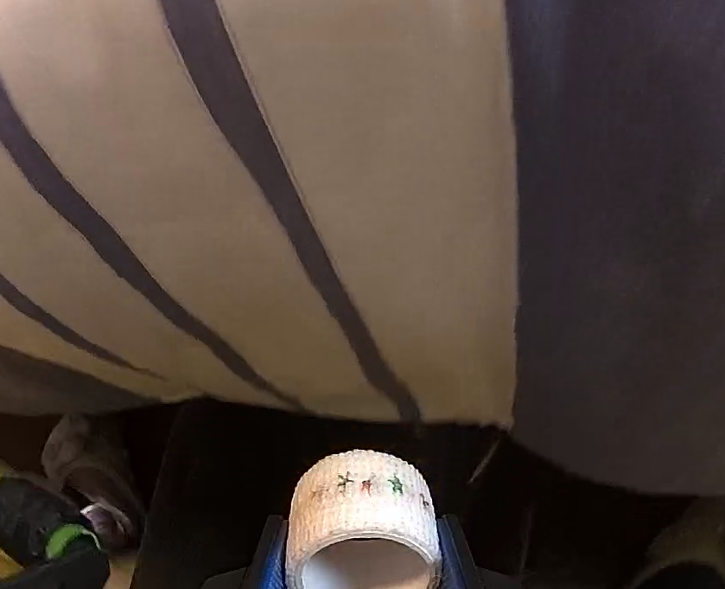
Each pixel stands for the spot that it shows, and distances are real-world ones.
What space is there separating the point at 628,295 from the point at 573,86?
48mm

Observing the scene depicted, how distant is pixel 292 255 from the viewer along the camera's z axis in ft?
0.388

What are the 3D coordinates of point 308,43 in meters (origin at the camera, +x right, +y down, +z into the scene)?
(-0.008, -0.038, 0.073)

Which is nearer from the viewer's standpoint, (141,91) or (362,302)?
(141,91)

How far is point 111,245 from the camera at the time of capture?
12.3 centimetres

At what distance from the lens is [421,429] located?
236 millimetres

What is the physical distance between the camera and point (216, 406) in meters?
0.271

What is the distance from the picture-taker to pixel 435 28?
6.7 cm

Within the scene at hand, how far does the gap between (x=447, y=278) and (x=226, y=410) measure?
0.189 m

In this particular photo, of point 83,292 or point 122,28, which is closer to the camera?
point 122,28

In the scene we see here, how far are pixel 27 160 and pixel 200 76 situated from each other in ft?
0.165

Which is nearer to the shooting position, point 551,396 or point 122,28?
point 122,28

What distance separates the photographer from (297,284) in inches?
5.10

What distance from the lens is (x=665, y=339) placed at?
104 mm

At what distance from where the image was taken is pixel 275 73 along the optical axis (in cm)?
7.8

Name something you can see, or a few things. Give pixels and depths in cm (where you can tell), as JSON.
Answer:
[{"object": "slipper", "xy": [703, 553], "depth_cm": 30.5}, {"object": "white roll", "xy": [364, 549]}, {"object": "black roll", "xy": [29, 515], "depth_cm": 13.1}]

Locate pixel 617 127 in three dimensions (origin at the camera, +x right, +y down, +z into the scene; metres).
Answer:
(0.036, -0.026, 0.068)
